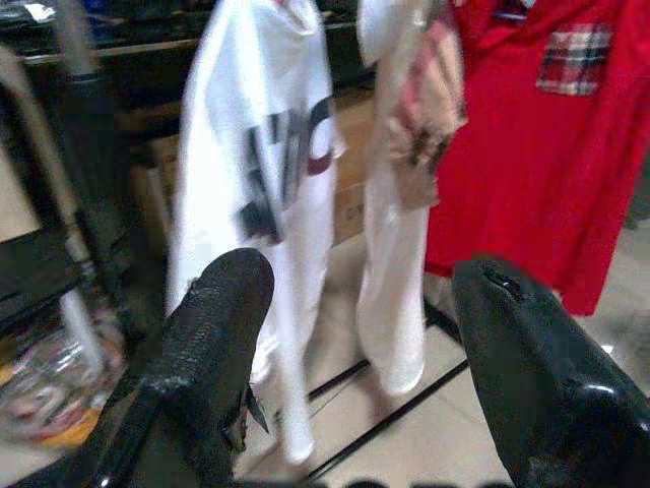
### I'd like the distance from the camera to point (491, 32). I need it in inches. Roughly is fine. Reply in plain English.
The distance between the lens and point (491, 32) is 25 in.

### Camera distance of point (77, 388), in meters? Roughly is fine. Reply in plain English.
In camera coordinates, point (77, 388) has a depth of 0.77 m.

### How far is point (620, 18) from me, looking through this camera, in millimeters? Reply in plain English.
Relative to the camera, point (620, 18) sits at a depth of 547 mm.

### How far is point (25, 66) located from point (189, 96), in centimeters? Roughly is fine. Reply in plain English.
Taking depth into account, point (25, 66) and point (189, 96) are 49 cm apart.

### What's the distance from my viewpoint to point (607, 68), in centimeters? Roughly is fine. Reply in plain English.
From the lens, point (607, 68) is about 57 cm away.

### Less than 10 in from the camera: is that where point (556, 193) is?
no

